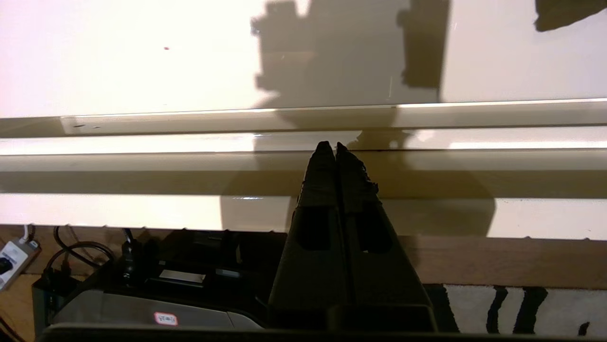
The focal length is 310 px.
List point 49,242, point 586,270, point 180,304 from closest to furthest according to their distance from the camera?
point 180,304
point 586,270
point 49,242

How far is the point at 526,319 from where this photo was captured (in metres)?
0.630

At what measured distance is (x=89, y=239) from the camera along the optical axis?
71.5 centimetres

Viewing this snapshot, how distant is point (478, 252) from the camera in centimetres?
59.5

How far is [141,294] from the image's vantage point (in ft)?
1.360

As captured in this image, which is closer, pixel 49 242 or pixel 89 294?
pixel 89 294

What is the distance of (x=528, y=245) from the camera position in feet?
1.891

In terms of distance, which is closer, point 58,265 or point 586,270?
point 586,270

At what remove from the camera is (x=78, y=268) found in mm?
744

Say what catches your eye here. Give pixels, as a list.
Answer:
- drawer (118, 213)

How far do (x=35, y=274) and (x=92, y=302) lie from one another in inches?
20.25

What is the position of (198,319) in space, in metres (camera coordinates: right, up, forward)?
(-0.142, -0.196, 0.407)

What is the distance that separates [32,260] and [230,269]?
607 millimetres

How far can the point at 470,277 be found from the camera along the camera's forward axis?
0.616 metres

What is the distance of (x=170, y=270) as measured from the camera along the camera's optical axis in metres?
0.460

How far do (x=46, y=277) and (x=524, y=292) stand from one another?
3.533 ft

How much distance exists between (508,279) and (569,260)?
110 millimetres

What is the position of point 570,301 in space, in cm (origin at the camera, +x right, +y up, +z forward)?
(52.5, -25.5, 60.1)
